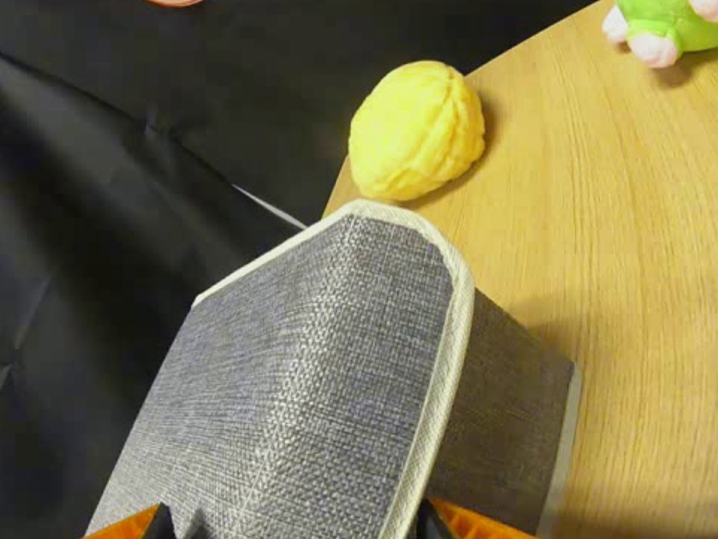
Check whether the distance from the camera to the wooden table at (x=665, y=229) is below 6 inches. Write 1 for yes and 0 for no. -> 0
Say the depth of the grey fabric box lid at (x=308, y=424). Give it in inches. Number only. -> 5.1
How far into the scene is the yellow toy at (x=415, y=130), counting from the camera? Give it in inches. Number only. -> 19.4
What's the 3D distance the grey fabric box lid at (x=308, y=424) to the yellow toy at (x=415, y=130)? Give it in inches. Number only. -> 16.9
